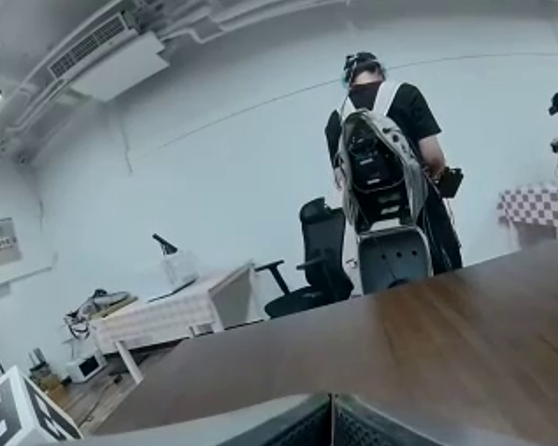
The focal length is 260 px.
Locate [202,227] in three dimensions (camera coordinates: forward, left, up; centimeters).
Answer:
(269.0, 76.1, -3.5)

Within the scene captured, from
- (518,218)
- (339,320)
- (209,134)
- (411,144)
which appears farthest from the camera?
(209,134)

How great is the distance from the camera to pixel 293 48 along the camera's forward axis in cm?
242.3

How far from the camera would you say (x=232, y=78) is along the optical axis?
2566mm

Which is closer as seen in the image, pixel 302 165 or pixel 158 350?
pixel 302 165

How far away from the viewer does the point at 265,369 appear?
1.542 feet

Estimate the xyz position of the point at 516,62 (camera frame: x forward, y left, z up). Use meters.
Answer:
(1.893, -2.271, 1.784)

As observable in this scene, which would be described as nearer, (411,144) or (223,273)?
(411,144)

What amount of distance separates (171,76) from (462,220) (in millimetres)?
3267

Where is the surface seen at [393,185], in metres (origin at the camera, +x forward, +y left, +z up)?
(0.962, -0.434, 0.156)

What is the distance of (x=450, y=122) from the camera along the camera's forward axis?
210.4 centimetres

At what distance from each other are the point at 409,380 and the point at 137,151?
3219mm

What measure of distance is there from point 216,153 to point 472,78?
8.441ft

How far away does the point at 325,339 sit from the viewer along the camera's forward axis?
1.657 ft

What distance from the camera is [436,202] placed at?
931mm

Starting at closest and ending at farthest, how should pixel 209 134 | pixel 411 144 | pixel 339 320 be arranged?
pixel 339 320 → pixel 411 144 → pixel 209 134

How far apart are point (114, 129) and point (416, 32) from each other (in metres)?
3.290

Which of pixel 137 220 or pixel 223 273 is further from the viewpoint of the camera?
pixel 137 220

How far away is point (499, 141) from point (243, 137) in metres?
2.444

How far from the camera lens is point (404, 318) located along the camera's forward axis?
46.8 cm

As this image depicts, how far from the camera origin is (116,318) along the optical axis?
5.869ft

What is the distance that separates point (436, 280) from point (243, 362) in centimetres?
51.5

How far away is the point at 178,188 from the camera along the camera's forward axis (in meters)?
2.734
